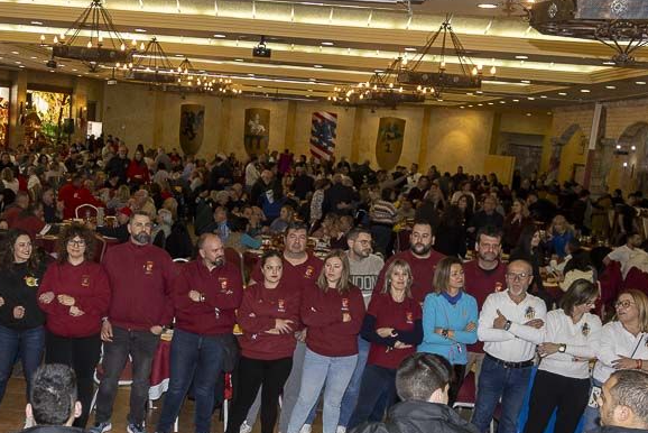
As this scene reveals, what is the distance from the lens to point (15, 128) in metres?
27.1

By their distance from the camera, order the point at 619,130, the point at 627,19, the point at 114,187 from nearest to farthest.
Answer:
the point at 627,19 < the point at 114,187 < the point at 619,130

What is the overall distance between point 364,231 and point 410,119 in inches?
1003

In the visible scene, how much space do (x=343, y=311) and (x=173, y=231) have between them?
403 centimetres

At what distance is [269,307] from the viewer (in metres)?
5.74

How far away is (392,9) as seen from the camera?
11.2m

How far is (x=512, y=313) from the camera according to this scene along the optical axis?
19.0 ft

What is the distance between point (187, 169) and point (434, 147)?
47.1 feet

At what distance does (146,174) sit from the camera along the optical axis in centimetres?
1710

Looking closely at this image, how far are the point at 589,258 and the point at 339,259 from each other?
6347mm

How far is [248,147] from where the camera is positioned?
111 feet

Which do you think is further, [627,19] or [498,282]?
[498,282]

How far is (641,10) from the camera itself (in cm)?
462

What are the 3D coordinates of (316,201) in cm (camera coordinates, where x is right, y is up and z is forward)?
(-16, 26, 1523)

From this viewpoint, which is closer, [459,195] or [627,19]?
[627,19]

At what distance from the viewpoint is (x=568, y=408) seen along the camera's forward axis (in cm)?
581

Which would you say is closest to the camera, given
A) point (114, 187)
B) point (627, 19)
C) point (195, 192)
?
point (627, 19)

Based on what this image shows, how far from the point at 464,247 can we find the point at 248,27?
4.88 m

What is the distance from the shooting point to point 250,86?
1061 inches

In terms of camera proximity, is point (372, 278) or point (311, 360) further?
point (372, 278)

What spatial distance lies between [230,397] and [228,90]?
1868 cm

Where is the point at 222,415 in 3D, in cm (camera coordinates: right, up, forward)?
(-85, -167, 676)

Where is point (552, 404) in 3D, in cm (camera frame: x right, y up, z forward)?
(154, -129, 583)
